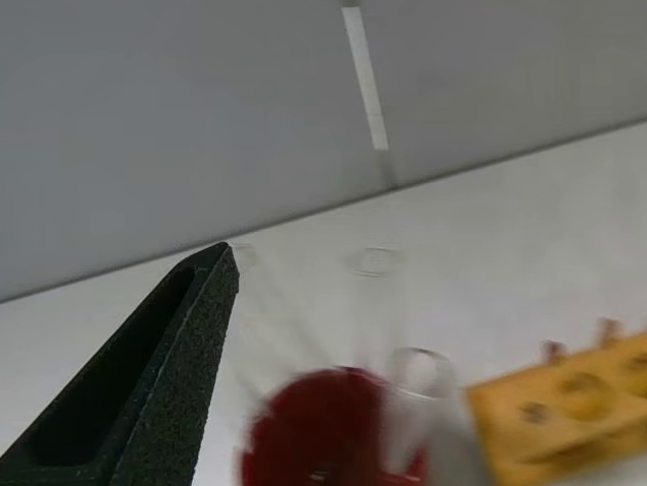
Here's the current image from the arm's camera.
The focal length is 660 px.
Q: How far off is the surface at (352, 263) from whoever took this picture? Tell me briefly.
A: 0.436 m or so.
Q: Which is at a greater distance from the camera, the surface at (9, 48) or the surface at (170, 174)? Answer in a sentence.
A: The surface at (170, 174) lies farther out.
Q: Tell me which of the surface at (382, 475) and the surface at (10, 168) is more distant from the lens. Answer in a sentence.
A: The farther one is the surface at (10, 168).
Q: Depth to the surface at (193, 352), please. Tell me briefly.
A: 0.101 m or so.
Q: Is the surface at (157, 330) at less than 0.2 m from the camera?
A: Yes.
Q: Find the distance between the surface at (157, 330) and the surface at (382, 475). Tell me briefly.
A: Approximately 0.261 m.
